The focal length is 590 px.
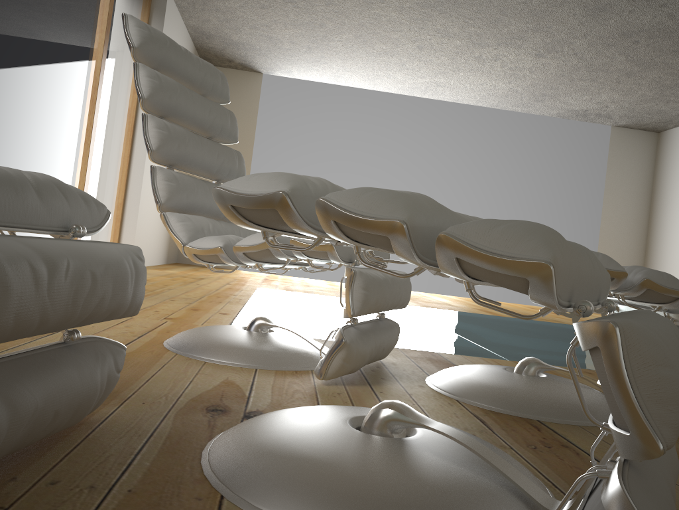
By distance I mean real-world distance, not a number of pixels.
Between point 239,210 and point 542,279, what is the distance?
1.34 ft

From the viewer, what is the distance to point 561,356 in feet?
8.65

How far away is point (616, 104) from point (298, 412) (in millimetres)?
6877

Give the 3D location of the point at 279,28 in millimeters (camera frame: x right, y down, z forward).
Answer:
(-584, -2032, 5720)

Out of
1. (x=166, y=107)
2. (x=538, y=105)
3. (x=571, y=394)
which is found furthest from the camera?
(x=538, y=105)

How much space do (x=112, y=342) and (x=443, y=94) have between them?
6.73 m

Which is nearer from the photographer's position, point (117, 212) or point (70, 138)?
point (70, 138)

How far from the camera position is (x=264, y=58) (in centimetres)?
670

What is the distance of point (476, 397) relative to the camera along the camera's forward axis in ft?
4.85

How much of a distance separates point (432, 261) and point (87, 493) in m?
0.51

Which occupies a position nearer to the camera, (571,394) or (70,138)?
(571,394)

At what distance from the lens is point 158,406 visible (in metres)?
1.12

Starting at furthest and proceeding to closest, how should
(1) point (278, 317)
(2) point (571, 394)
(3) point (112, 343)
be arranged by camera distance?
(1) point (278, 317) > (2) point (571, 394) > (3) point (112, 343)

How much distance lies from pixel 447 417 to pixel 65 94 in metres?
3.23

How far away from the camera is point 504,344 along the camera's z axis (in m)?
2.86

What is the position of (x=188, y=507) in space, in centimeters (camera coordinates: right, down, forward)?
(-18, 33, 72)

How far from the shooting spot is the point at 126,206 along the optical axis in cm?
505

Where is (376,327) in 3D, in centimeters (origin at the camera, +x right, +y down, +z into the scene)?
(11, 27, 175)

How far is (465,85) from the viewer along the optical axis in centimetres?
676

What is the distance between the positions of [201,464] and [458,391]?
0.84 m

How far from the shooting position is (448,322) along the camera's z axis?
3.66 m

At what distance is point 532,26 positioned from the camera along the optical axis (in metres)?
4.96

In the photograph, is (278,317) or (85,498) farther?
(278,317)
